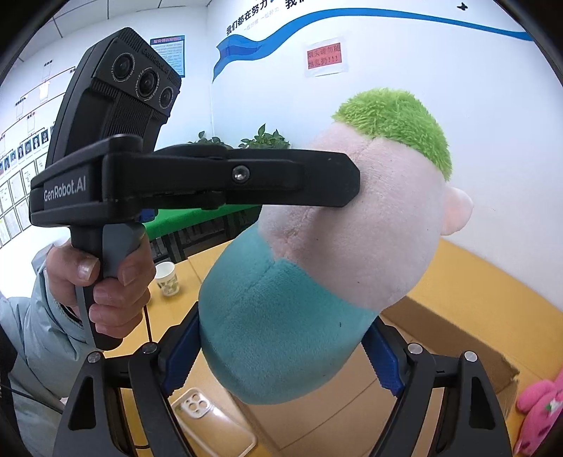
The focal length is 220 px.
Given the paper cup located at (168, 278) and the box located at (450, 338), return the one farther from the camera. Answer: paper cup
Estimate how far from the lens point (305, 423) is. (in inches) Answer: 9.4
Point (225, 398) or point (178, 318), which one's closer? Answer: point (225, 398)
